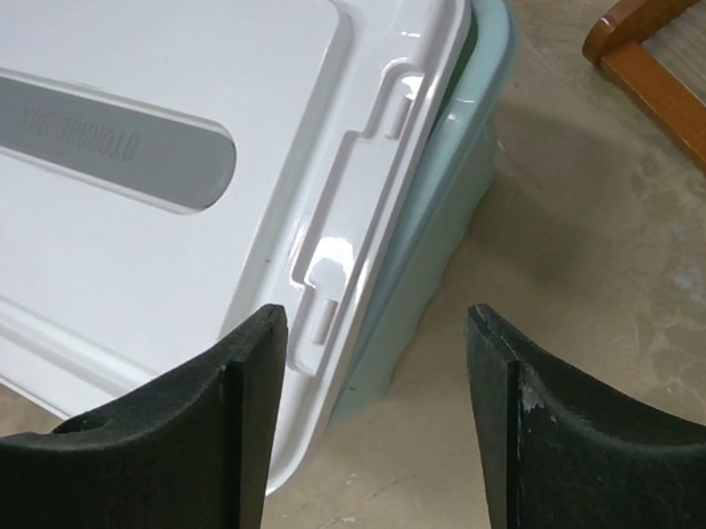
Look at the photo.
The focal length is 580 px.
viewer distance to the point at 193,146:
0.223 meters.
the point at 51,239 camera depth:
0.240 meters.
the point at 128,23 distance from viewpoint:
0.250 meters.
